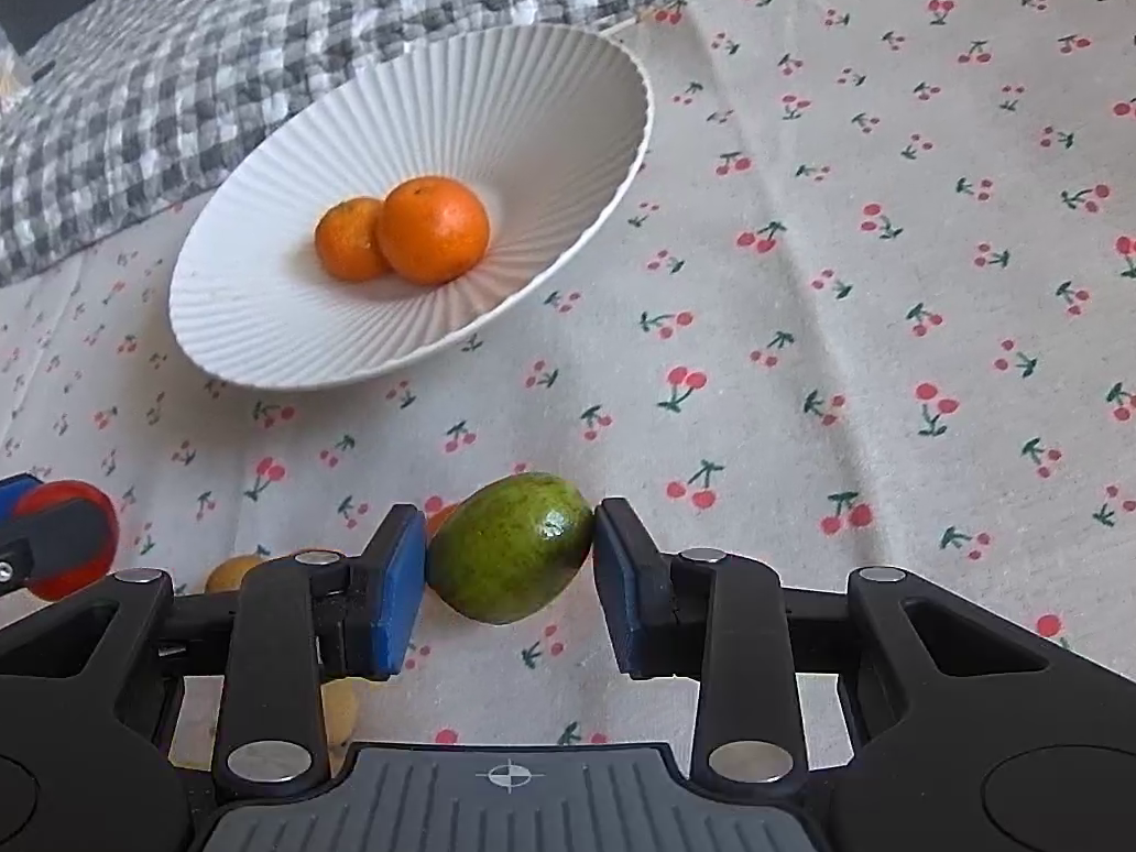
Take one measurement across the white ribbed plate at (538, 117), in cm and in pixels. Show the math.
Actual size ≈ 20.8 cm
Edges: (188, 356), (631, 56)
Size in the image = sqrt((631 - 188)^2 + (356 - 56)^2) = 535 px
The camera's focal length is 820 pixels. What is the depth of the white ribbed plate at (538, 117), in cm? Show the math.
Distance = focal length * actual size / size in the image = 820 * 20.8 / 535 = 31.9 cm
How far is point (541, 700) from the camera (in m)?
0.19
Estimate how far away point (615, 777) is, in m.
0.06
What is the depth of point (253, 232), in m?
0.36
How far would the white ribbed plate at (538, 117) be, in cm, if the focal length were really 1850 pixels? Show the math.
Distance = focal length * actual size / size in the image = 1850 * 20.8 / 535 = 71.9 cm
